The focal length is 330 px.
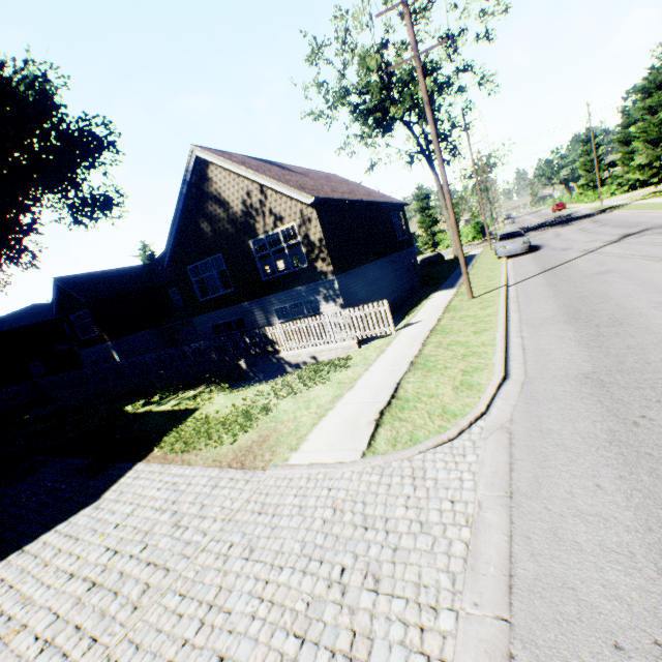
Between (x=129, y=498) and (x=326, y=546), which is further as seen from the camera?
(x=129, y=498)

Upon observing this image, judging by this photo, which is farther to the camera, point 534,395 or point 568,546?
point 534,395

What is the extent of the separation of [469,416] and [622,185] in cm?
6766

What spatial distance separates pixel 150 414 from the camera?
458 inches

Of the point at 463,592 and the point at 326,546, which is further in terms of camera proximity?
the point at 326,546

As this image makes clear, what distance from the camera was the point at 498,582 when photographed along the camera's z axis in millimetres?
2846

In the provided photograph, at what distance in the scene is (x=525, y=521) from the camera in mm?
3328

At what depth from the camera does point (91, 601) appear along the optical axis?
4.09 meters

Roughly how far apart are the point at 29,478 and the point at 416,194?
174ft

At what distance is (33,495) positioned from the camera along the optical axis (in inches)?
306

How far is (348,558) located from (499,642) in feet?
4.96

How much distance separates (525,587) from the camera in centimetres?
275

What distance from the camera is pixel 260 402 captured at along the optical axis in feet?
30.4

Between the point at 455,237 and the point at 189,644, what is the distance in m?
13.2

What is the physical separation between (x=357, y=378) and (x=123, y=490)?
219 inches

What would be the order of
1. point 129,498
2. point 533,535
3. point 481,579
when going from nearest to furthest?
point 481,579
point 533,535
point 129,498

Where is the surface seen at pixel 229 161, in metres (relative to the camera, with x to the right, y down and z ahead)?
(-4.65, -7.72, 15.10)

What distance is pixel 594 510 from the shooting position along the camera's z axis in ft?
10.6

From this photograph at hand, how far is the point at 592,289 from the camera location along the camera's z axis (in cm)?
1012

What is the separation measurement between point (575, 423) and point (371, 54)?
31.1 metres

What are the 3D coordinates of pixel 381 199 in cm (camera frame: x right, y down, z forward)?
(348, -915, 2295)

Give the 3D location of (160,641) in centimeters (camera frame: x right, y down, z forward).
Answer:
(-168, 308, 328)

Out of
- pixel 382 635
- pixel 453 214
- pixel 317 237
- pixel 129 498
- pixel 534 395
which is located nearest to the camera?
pixel 382 635
